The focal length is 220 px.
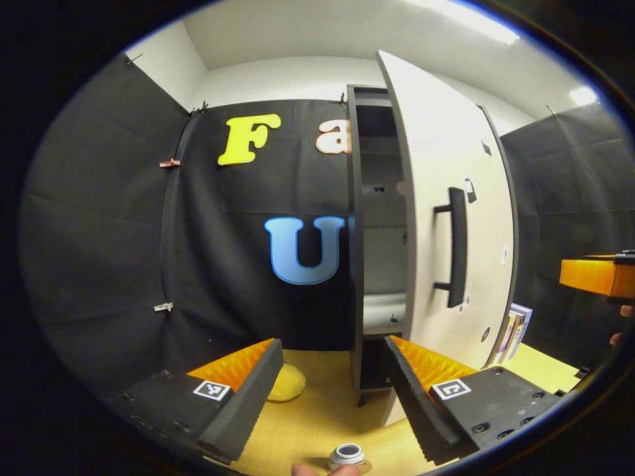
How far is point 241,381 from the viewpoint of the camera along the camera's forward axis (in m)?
0.08

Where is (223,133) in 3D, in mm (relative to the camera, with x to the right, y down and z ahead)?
(-466, -576, 839)

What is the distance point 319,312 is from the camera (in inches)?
32.14

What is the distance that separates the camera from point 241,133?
2.770 ft

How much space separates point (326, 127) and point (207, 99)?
792 mm

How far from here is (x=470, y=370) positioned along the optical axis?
6.8 cm

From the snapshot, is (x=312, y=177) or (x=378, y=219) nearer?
(x=378, y=219)

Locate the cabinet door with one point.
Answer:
(438, 218)

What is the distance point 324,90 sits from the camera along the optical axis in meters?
0.92

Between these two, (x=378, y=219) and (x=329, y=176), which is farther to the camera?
(x=329, y=176)

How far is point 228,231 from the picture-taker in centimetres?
82.0

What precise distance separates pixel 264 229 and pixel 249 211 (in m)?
0.11

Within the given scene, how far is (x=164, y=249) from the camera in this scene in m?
0.75

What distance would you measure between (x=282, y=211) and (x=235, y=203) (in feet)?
0.68

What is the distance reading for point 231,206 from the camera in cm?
82.4

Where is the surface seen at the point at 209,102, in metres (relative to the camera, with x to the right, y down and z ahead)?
(-0.658, -0.909, 0.879)

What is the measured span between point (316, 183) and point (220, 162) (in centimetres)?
45.5
